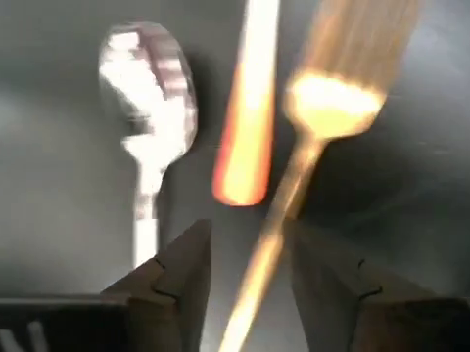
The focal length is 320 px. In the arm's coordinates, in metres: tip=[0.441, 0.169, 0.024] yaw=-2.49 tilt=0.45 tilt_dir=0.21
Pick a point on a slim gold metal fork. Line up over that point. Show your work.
Slim gold metal fork: at (313, 147)
Spot straight below the gripper: (261, 217)
Gap right in the picture ~ 0.018 m
Gap up in the picture ~ 0.028 m
Picture right, in the arm's axes = (cos(yaw), sin(yaw)) = (cos(-2.49), sin(-2.49)) = (-0.795, -0.606)
Picture up, in the arm's axes = (-sin(yaw), cos(yaw)) = (0.606, -0.795)
Move = gap right * picture right + gap up * picture up = 0.018 * (-0.795, -0.606) + 0.028 * (0.606, -0.795) = (0.003, -0.033) m
New position = tip + move = (0.441, 0.169) + (0.003, -0.033) = (0.444, 0.136) m
Length of the move = sqrt(0.003**2 + (-0.033)**2) = 0.033 m
Lined up before moving (within 0.02 m)? 0.033 >= 0.02, so no
